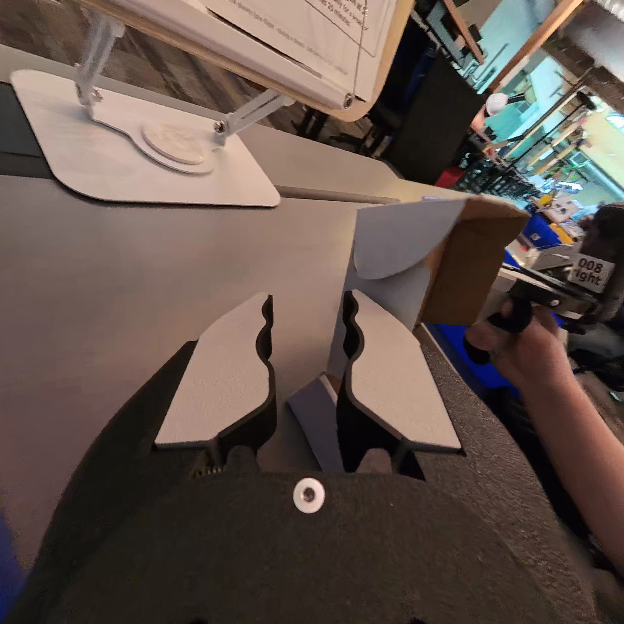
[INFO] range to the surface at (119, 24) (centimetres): 16
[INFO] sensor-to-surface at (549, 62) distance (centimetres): 476
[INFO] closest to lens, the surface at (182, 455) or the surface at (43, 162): surface at (182, 455)
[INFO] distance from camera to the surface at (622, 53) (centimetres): 390
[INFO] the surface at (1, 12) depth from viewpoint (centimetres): 128
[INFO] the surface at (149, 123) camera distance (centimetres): 28
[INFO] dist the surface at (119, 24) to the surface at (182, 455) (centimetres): 25
